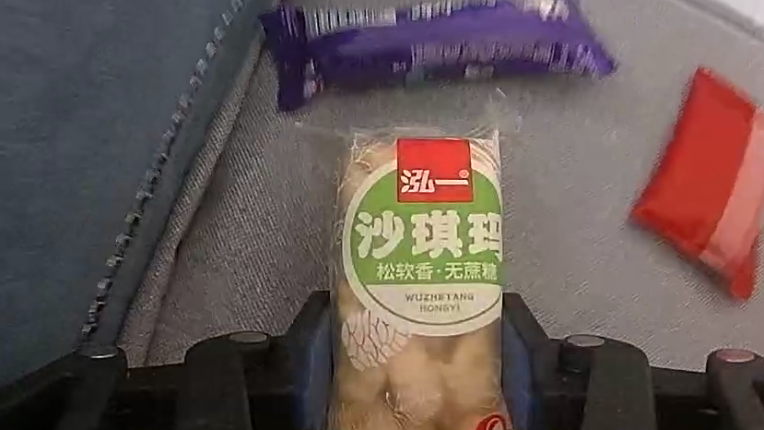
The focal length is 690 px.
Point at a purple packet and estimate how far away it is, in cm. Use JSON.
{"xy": [540, 32], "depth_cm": 22.9}
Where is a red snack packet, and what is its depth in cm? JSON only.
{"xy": [719, 170], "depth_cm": 24.1}
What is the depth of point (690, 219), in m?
0.23
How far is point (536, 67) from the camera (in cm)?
23.6
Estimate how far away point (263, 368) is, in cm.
9.7
